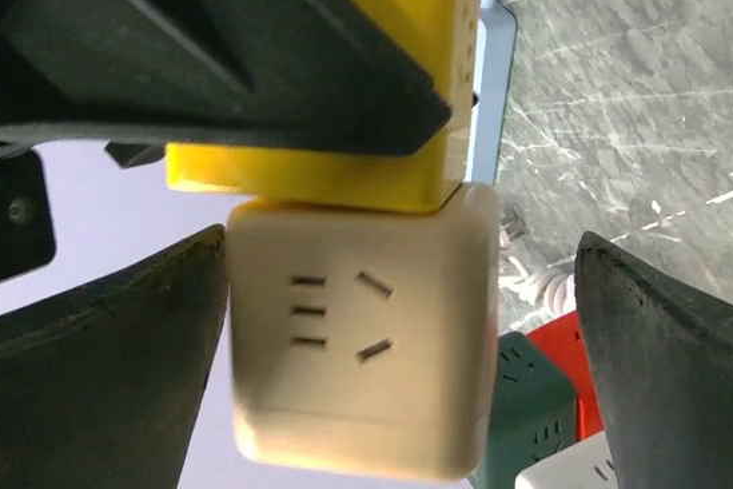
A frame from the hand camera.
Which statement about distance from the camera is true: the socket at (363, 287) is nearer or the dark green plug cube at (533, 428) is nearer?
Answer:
the socket is nearer
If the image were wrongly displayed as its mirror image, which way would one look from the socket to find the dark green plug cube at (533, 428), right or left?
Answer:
left
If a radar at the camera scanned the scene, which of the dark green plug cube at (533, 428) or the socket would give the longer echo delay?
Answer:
the dark green plug cube
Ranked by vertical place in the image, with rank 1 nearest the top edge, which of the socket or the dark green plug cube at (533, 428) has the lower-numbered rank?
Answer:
the socket
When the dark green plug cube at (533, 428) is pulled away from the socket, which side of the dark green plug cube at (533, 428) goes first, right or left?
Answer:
right
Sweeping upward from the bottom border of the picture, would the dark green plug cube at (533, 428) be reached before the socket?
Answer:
yes
